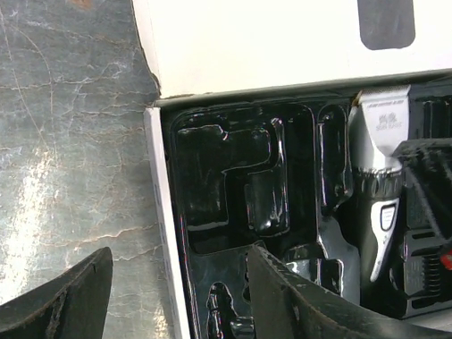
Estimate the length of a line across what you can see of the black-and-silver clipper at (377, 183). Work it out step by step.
True size ≈ 15.4 cm
Opposite edges: (375, 284), (379, 90)
Size in pixels = sqrt((379 - 375)^2 + (284 - 90)^2) = 194 px
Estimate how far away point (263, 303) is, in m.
0.122
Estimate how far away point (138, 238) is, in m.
0.287
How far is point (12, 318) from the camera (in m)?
0.076
